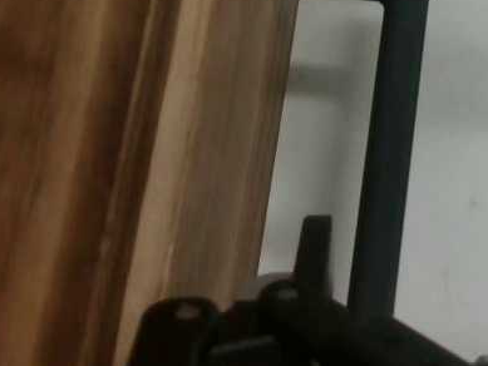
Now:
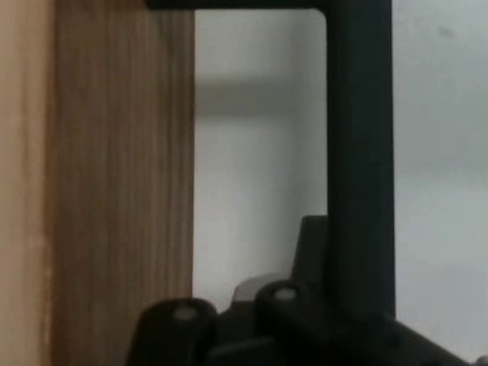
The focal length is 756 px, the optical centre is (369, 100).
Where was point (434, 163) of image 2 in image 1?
out of view
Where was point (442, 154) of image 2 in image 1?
out of view
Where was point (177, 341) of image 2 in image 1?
on the gripper
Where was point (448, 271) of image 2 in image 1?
out of view
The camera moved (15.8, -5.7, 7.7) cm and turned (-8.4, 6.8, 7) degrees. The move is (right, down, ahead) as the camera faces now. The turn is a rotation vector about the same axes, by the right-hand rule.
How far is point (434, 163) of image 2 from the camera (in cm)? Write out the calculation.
Same point in image 1: out of view, so can't triangulate
Estimated depth ~ 24.9 cm
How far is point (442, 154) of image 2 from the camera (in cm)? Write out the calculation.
Same point in image 1: out of view, so can't triangulate
Estimated depth ~ 24.9 cm
